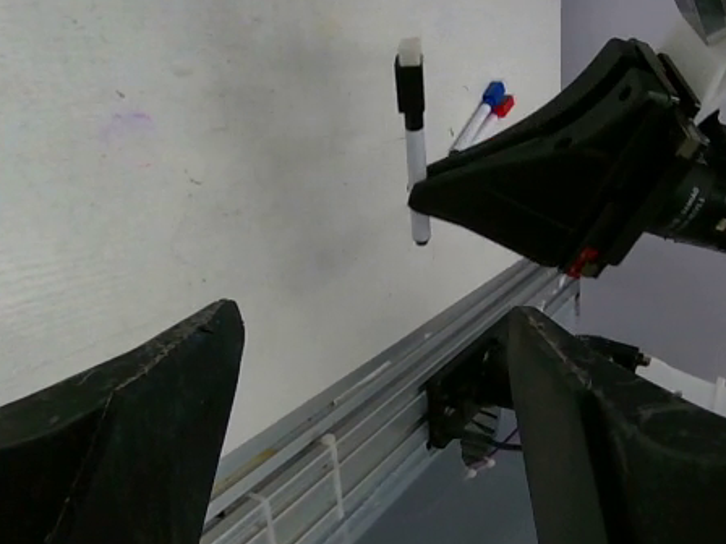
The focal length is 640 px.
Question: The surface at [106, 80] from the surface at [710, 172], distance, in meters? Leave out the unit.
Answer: 0.274

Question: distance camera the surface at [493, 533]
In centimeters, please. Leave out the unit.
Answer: 71.7

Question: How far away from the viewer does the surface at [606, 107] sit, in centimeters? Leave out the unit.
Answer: 27.0

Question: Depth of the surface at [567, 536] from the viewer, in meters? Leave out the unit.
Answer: 0.095

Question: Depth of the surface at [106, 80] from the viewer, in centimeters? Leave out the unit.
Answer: 27.8

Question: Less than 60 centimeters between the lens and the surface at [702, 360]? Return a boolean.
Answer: false

